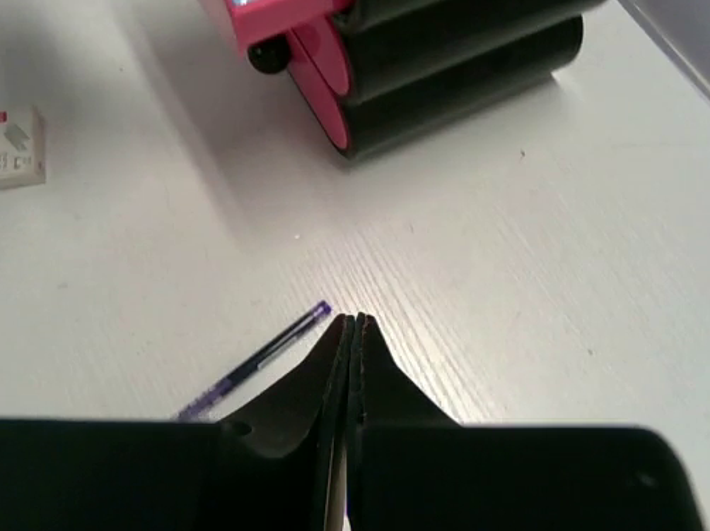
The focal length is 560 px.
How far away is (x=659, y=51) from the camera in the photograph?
0.46 m

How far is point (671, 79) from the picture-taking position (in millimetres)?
444

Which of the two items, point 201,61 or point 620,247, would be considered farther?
point 201,61

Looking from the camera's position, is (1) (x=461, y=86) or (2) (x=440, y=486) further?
(1) (x=461, y=86)

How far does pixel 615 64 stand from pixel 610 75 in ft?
0.04

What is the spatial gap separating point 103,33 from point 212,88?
101 millimetres

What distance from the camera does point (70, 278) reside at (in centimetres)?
36.3

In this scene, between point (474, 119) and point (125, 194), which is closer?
point (125, 194)

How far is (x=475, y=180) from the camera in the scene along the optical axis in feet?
1.32

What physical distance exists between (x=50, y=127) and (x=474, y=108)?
0.31 metres

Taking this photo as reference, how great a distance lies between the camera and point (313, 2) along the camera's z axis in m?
0.26

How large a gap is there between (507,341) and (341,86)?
190 millimetres

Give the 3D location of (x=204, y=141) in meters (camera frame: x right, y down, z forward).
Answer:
(-0.108, -0.089, 0.404)

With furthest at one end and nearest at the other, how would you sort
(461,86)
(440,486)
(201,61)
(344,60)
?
(201,61) → (461,86) → (344,60) → (440,486)

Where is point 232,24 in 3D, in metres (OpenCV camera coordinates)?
(-0.054, -0.108, 0.249)

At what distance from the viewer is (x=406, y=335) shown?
1.170ft

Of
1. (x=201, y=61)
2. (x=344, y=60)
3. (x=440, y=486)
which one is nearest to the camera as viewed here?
(x=440, y=486)

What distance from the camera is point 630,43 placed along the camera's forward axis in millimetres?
457

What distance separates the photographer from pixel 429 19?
0.30m

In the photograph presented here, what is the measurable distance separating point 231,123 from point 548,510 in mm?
411

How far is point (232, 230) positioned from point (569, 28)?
0.899 feet

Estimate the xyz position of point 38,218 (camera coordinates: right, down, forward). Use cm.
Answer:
(-21.1, -3.2, 37.7)

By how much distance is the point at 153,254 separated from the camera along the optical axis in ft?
1.22
